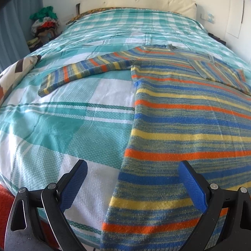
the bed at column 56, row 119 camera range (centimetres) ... 16.8
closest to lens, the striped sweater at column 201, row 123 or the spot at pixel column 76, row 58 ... striped sweater at column 201, row 123
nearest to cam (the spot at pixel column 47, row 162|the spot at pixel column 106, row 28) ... spot at pixel column 47, row 162
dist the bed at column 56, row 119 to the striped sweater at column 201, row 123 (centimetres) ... 21.8
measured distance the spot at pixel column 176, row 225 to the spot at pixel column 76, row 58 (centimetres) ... 44.6
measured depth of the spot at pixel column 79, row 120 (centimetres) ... 16.7
